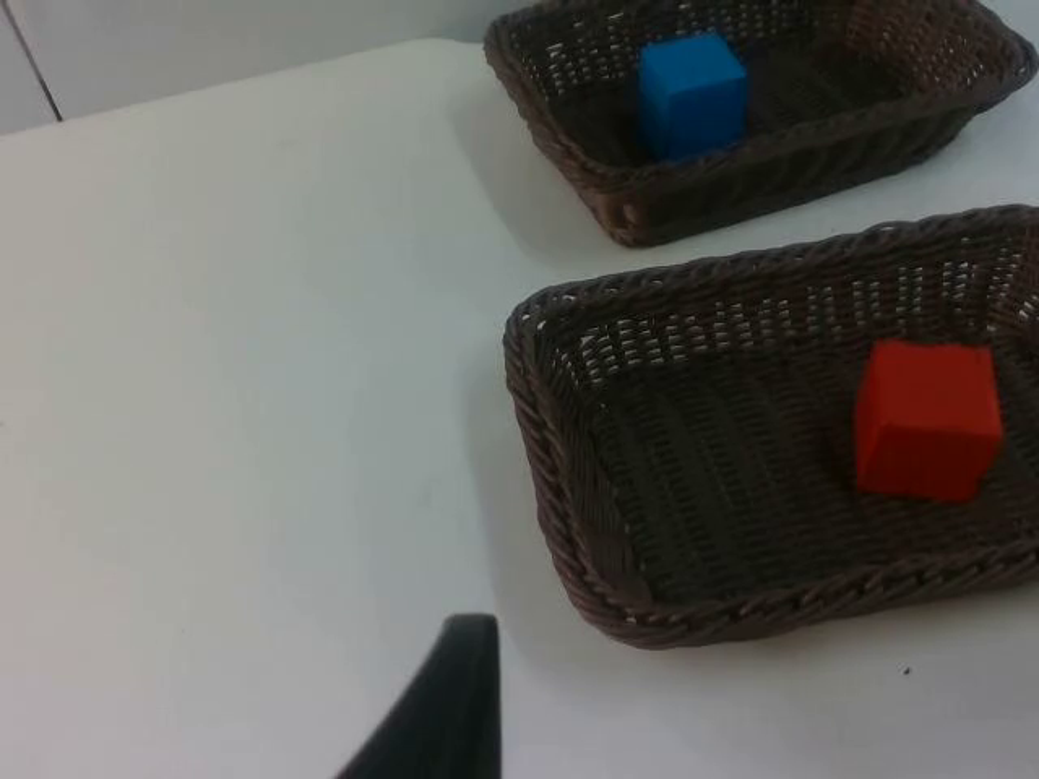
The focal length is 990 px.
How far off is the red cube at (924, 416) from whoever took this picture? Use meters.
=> Approx. 0.418 meters.
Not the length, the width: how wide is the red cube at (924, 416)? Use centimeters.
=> Approx. 6.2 centimeters.
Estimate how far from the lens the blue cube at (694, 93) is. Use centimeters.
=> Approx. 57.1 centimeters.
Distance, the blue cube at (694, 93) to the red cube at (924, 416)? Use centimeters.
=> Approx. 24.9 centimeters.
